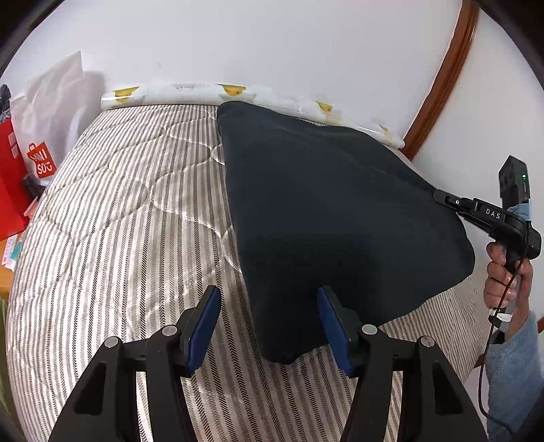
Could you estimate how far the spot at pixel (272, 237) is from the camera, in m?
0.127 meters

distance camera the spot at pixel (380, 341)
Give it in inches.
2.5 inches

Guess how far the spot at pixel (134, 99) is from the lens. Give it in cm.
29.6 centimeters

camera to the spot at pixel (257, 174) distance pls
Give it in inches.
6.3 inches

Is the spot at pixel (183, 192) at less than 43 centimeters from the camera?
yes

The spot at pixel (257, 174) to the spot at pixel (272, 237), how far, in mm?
61 millimeters

